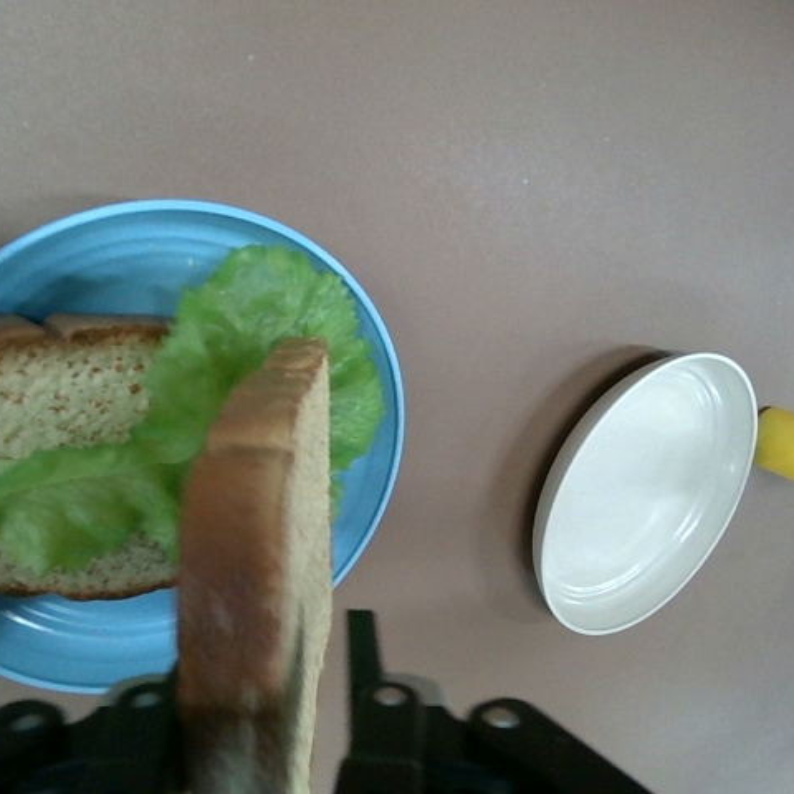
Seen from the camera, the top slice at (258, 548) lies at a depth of 0.092 metres.
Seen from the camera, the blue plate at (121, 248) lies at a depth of 0.218 metres.
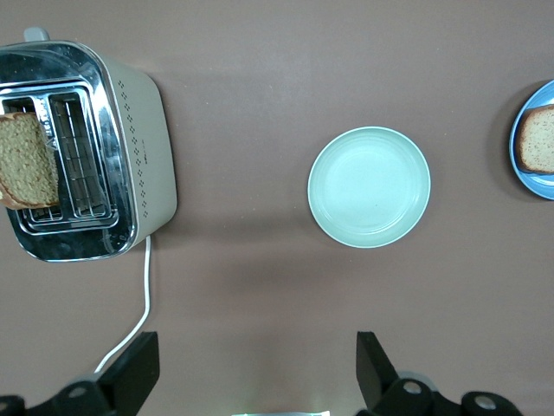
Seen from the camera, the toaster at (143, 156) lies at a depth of 0.430 metres.
